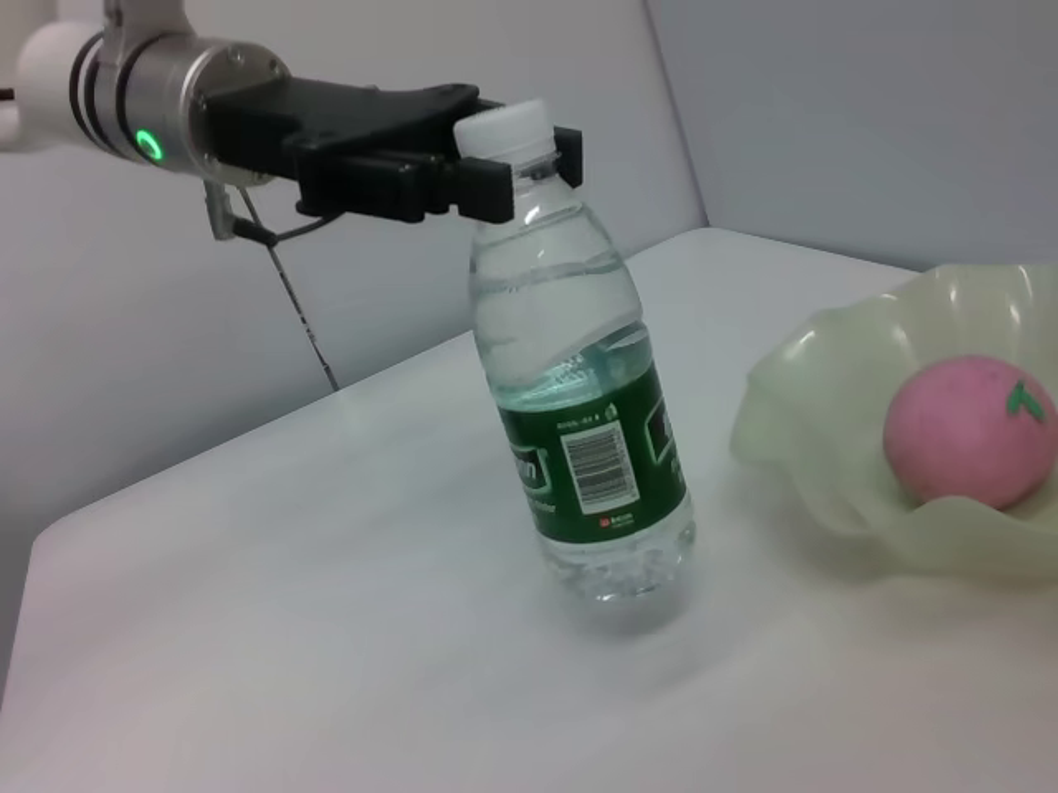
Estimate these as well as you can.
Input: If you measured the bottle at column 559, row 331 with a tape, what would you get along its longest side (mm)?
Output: 188 mm.
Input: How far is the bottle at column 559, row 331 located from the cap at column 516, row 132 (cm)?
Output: 6.9 cm.
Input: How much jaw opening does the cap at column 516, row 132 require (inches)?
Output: 0.7 in.
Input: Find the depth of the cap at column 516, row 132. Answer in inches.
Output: 13.4 in.
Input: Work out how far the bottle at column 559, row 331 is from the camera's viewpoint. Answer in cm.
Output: 35.3 cm.
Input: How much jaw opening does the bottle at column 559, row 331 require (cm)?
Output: 6.2 cm.
